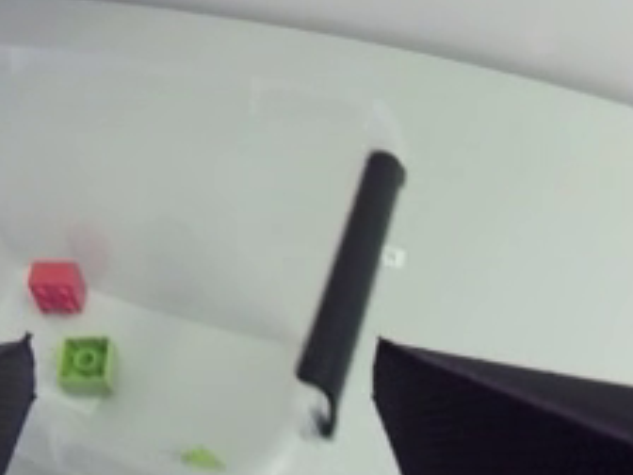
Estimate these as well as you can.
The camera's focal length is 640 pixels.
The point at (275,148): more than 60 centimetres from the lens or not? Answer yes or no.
No.

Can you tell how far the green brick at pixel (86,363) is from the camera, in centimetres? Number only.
37.2

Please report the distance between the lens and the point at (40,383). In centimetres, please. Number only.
37.6

